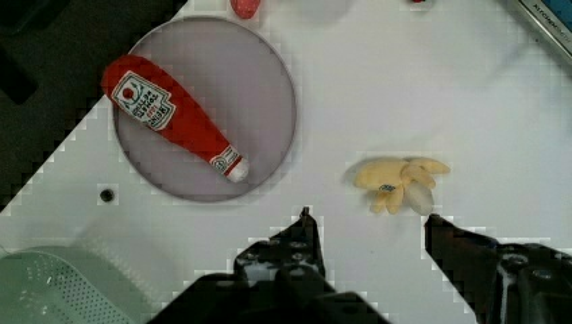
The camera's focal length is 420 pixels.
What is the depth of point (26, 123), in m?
1.318
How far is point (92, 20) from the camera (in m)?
1.321
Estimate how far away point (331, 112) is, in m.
0.588
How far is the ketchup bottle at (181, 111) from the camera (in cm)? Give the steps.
True size ≈ 5.8 cm
Opposite edges: (166, 137), (191, 97)
Size in pixels = √((191 − 166)² + (137 − 97)²) = 47 px
Depth = focal length × true size / size in pixels = 420 × 5.8 / 47 = 51.8 cm
